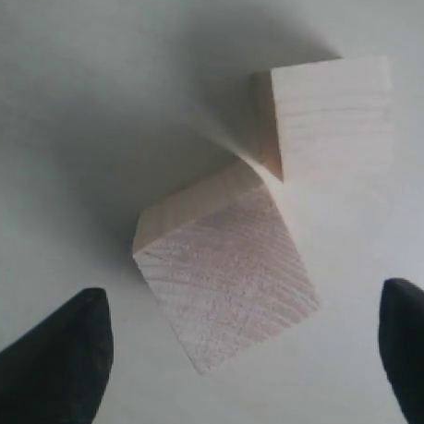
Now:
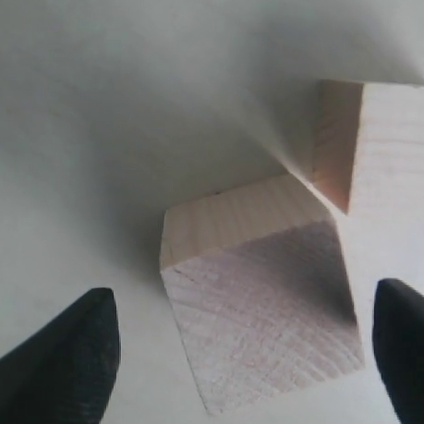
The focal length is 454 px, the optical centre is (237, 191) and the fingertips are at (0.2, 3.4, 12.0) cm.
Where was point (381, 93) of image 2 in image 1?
[287, 75]
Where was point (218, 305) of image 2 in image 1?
[187, 275]
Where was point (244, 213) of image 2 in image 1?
[199, 198]
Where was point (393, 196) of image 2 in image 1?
[319, 158]
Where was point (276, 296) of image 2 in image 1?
[233, 259]
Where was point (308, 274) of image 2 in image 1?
[256, 236]
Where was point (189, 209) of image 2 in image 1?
[159, 206]
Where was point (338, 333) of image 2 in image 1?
[292, 282]
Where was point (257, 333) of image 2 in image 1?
[224, 294]
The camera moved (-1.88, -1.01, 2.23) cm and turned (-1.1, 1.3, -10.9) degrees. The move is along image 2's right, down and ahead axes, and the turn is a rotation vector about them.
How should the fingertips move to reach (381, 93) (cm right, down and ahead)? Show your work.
In image 1: (287, 75)
Lens distortion: small
With the camera's turn undone = (287, 75) rotated by (1.1, -1.3, 10.9) degrees = (299, 77)
Shift in x = 299 - 381 = -82 px
Pixels from centre = 299 - 237 = 62 px
Depth = (focal length · move right - pixels from centre · move ahead) / shift = (454 · (-1.88) - 62 · 2.23) / (-82) = (-853.52 - 138.26) / (-82) = -991.78 / (-82) = 12.1 cm
Right of the camera = (x - centre x) · depth / focal length = (381 - 237) · 12.1 / 454 = 3.8 cm
Down from the camera = (y - centre y) · depth / focal length = (93 - 191) · 12.1 / 454 = -2.6 cm
Offset = (right, down, depth) - fingertips = (3.8, -2.6, 12.1) - (0.2, 3.4, 12.0) = (3.6, -6.0, 0.1) cm
Between the fingers? no
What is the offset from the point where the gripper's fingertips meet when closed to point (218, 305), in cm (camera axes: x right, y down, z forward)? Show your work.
In image 1: (187, 275)
Lens distortion: small
With the camera's turn undone = (187, 275) rotated by (1.1, -1.3, 10.9) degrees = (163, 254)
Shift in x = 163 - 218 = -55 px
Pixels from centre = 163 - 237 = -74 px
Depth = (focal length · move right - pixels from centre · move ahead) / shift = (454 · (-1.88) - (-74) · 2.23) / (-55) = (-853.52 - (-165.02)) / (-55) = -688.5 / (-55) = 12.5 cm
Right of the camera = (x - centre x) · depth / focal length = (218 - 237) · 12.5 / 454 = -0.5 cm
Down from the camera = (y - centre y) · depth / focal length = (305 - 191) · 12.5 / 454 = 3.1 cm
Offset = (right, down, depth) - fingertips = (-0.5, 3.1, 12.5) - (0.2, 3.4, 12.0) = (-0.7, -0.3, 0.5) cm
Between the fingers? maybe
